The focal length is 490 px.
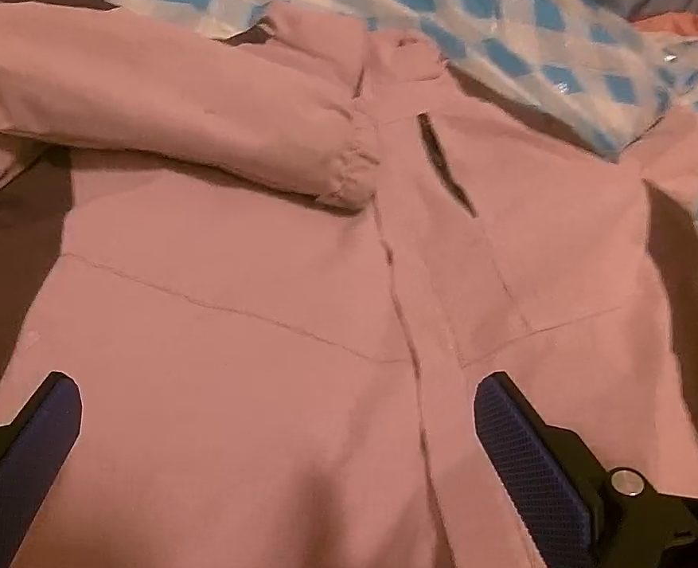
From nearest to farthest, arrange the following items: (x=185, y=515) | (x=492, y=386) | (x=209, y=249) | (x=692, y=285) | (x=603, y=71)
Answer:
(x=492, y=386), (x=185, y=515), (x=209, y=249), (x=692, y=285), (x=603, y=71)

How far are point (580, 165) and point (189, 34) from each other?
0.312m

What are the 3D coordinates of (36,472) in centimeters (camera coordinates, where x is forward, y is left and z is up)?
(7.9, 6.1, -4.0)

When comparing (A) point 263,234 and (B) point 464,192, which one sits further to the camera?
(B) point 464,192

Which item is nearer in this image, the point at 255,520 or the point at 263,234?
the point at 255,520

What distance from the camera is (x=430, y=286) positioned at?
272mm

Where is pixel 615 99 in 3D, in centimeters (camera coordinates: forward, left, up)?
(58.6, -38.5, 24.4)

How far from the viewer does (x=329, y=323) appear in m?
0.238

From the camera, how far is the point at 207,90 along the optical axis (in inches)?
10.42

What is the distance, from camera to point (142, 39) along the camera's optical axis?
256 millimetres

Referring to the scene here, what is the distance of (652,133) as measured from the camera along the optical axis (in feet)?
1.495

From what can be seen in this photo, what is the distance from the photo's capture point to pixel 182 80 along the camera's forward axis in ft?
0.852

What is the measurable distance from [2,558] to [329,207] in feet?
0.877

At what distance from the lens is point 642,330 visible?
24.9cm

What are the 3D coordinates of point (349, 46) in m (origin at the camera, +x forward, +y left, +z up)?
(0.425, -0.005, 0.220)

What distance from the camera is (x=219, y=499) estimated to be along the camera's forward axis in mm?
165

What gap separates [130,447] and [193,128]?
0.175 m

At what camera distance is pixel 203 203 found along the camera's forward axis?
26.6 centimetres

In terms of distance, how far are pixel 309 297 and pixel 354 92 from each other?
238 millimetres

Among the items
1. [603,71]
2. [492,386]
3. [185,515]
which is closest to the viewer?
[492,386]

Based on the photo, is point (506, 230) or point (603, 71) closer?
point (506, 230)

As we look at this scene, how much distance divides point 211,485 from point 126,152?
0.203 metres

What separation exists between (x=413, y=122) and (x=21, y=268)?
323mm
